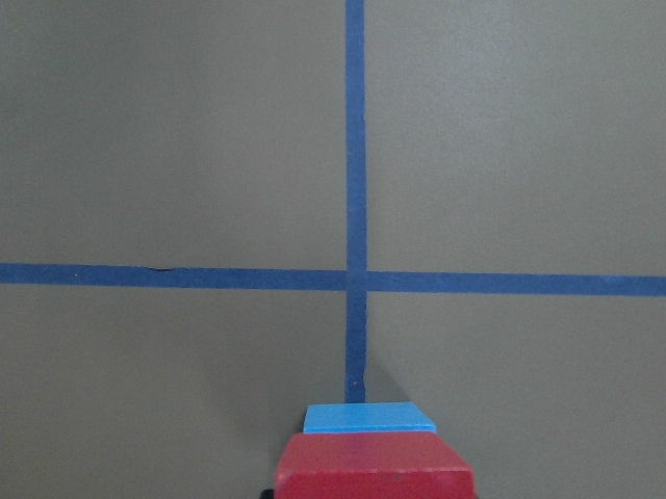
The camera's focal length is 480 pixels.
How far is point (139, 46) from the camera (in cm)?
25.1
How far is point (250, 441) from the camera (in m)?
0.227
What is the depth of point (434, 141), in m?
0.245
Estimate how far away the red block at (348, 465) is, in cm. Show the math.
Physical size: about 5.3 cm
Edge pixels: (278, 465), (468, 465)
Size in pixels = 468 - 278 = 190 px
Distance = focal length * physical size / size in pixels = 480 * 5.3 / 190 = 13.4 cm
